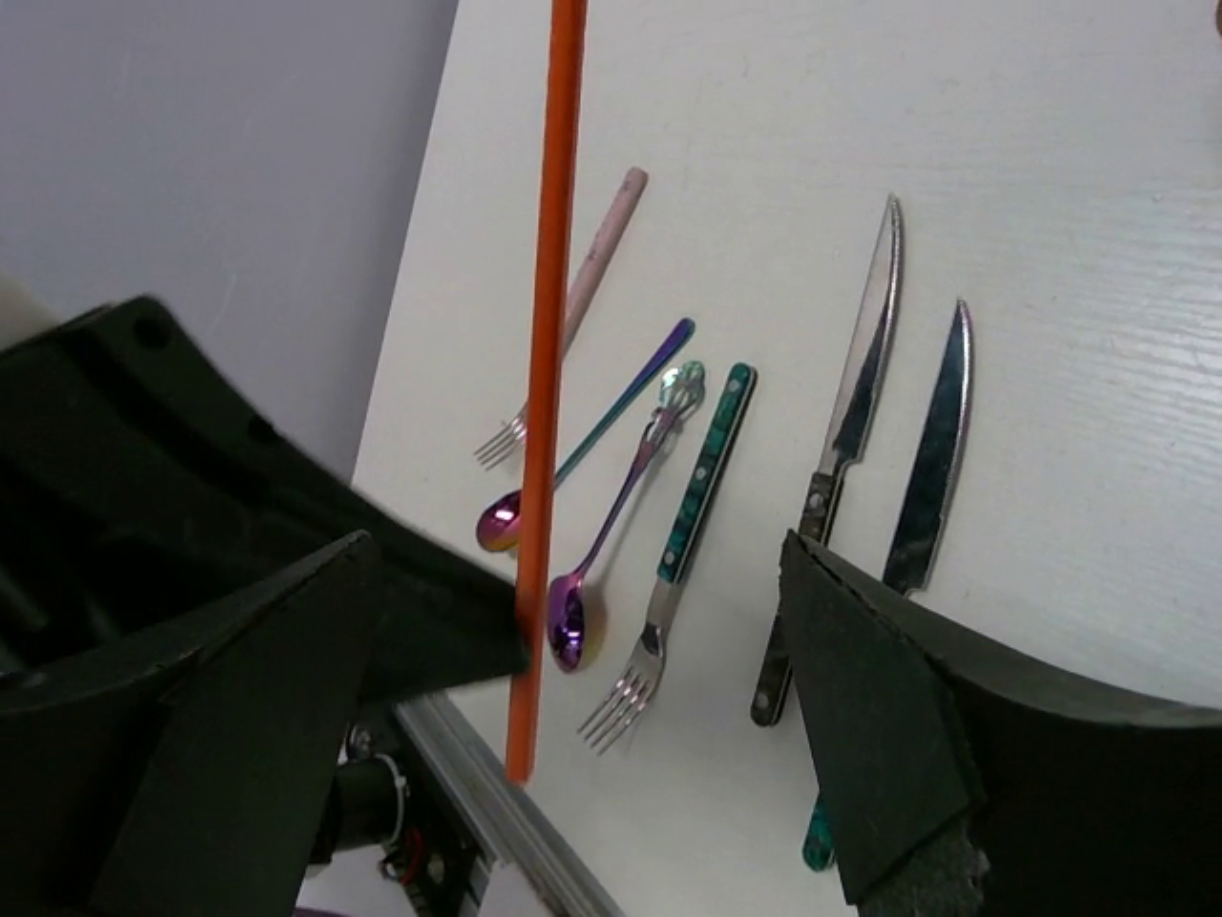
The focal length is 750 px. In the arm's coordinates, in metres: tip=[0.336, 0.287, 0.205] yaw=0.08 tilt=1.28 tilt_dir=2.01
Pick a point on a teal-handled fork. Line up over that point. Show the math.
Teal-handled fork: pixel (634, 688)
Spot straight below the gripper: (997, 594)
Offset right in the picture ~ -0.196 m
Offset up in the picture ~ -0.041 m
Picture right, in the arm's axes = (cos(yaw), sin(yaw)) = (cos(0.08), sin(0.08)) = (0.997, 0.080)
Picture up, in the arm's axes = (-sin(yaw), cos(yaw)) = (-0.080, 0.997)
Move = offset right * picture right + offset up * picture up = -0.196 * (0.997, 0.080) + (-0.041) * (-0.080, 0.997) = (-0.192, -0.057) m
Target = tip + move = (0.336, 0.287) + (-0.192, -0.057) = (0.144, 0.230) m
Length of the move = sqrt((-0.192)**2 + (-0.057)**2) = 0.200 m
Lined up before moving (within 0.02 m)? 0.200 >= 0.02, so no
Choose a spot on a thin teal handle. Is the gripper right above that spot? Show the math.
Thin teal handle: pixel (739, 383)
Spot straight below the gripper: (997, 594)
Offset right in the picture ~ -0.105 m
Offset up in the picture ~ 0.106 m
Picture right, in the arm's axes = (cos(yaw), sin(yaw)) = (cos(0.08), sin(0.08)) = (0.997, 0.080)
Picture up, in the arm's axes = (-sin(yaw), cos(yaw)) = (-0.080, 0.997)
Move = offset right * picture right + offset up * picture up = -0.105 * (0.997, 0.080) + 0.106 * (-0.080, 0.997) = (-0.113, 0.097) m
Target = tip + move = (0.336, 0.287) + (-0.113, 0.097) = (0.223, 0.384) m
Length of the move = sqrt((-0.113)**2 + 0.097**2) = 0.149 m
Lined up (within 0.02 m)? 0.149 >= 0.02, so no
